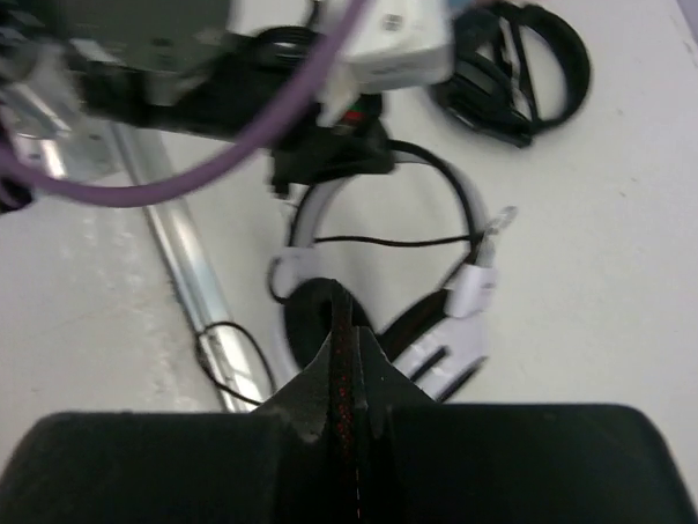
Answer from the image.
(1) How far from the camera would you say the point at x=606, y=85 is, in metres? Roughly is fine. Return JSON.
Solution: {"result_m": 0.57}
(2) Need depth of the point at x=621, y=319 from the camera. [metres] Roughly is fine. Return JSON.
Solution: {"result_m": 0.54}
(3) How much distance separates the camera from the point at x=467, y=162, in metres? Roughly is fine. Return JSON.
Solution: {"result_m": 0.53}
(4) How much distance separates the camera from the point at x=561, y=172, in metres? Roughly is fine. Return JSON.
Solution: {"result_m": 0.55}
(5) I want to know how far the point at x=561, y=172 is from the point at x=504, y=257. [metres] Roughly is fine. Return JSON.
Solution: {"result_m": 0.13}
